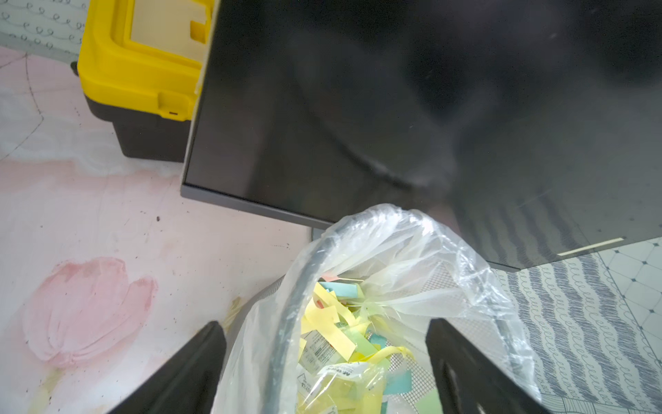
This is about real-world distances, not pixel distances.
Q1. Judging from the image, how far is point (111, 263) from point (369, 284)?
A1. 33 centimetres.

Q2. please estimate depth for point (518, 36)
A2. 10 centimetres.

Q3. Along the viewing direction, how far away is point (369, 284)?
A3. 29 centimetres.

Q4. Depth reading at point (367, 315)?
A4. 30 centimetres.

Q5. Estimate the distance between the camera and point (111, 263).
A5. 29 centimetres.

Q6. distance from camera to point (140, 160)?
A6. 35 centimetres.

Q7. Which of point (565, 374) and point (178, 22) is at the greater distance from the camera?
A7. Point (565, 374).

